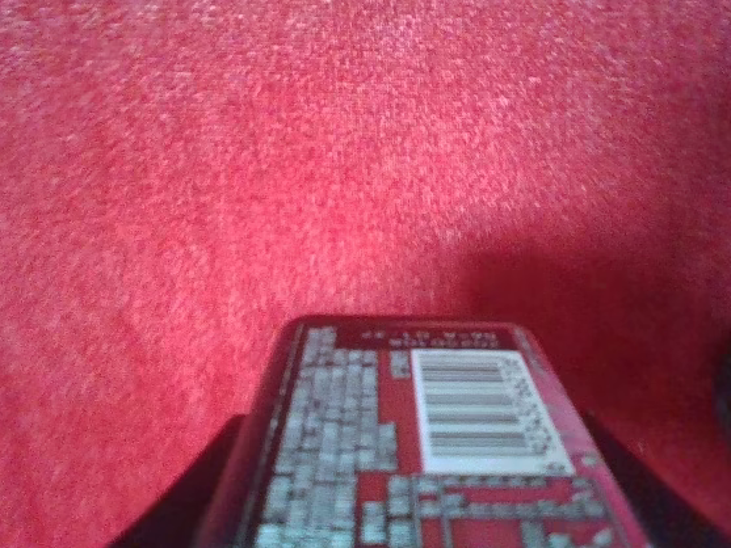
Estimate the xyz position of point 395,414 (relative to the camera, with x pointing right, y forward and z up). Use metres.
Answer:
(0.004, 0.095, -0.017)

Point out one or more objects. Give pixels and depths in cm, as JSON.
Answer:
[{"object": "tin", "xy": [415, 481], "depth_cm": 8.2}]

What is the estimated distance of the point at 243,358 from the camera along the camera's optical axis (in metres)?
0.236

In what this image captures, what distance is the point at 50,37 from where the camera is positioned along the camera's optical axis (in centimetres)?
20.9

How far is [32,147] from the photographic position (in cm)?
21.8

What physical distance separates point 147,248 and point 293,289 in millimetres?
42

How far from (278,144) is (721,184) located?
0.404 feet

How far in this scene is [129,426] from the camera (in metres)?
0.242

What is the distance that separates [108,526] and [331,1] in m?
0.171

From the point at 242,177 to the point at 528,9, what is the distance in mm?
88

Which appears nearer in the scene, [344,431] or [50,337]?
[344,431]

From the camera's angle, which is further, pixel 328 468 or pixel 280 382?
pixel 280 382

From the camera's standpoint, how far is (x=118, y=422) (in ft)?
0.794

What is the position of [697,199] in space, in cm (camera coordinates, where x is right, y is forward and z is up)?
(9.3, 22.3, 2.1)

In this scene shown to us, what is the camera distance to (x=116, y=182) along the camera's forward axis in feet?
0.724

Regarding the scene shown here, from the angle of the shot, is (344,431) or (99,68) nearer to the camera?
(344,431)

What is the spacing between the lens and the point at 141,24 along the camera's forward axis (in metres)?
0.208

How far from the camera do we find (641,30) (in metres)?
0.210
